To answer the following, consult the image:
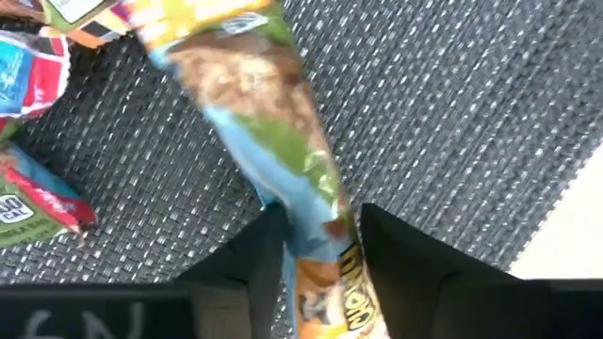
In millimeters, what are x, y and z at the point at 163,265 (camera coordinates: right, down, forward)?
(-51, 37, 113)

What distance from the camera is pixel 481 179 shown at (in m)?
0.12

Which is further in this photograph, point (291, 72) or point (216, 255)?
point (291, 72)

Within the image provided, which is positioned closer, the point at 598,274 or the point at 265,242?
the point at 265,242

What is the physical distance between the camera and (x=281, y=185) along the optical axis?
0.09 m

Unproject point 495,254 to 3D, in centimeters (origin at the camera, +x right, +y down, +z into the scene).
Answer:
(8.4, 3.8, 13.1)

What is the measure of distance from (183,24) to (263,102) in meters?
0.03

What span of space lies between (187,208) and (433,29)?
0.11 meters

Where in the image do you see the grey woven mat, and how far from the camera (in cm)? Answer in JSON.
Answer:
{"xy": [490, 104], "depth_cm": 11.7}

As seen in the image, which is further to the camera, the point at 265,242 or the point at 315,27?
the point at 315,27

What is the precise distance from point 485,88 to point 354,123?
5.3 centimetres

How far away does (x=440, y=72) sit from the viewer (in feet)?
0.37

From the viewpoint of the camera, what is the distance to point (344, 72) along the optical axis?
0.11 m

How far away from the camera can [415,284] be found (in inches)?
2.73

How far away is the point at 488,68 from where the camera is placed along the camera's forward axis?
0.11m

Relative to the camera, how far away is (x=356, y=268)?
0.10m

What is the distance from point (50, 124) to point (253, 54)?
0.237ft

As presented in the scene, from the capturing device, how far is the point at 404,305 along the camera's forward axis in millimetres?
74
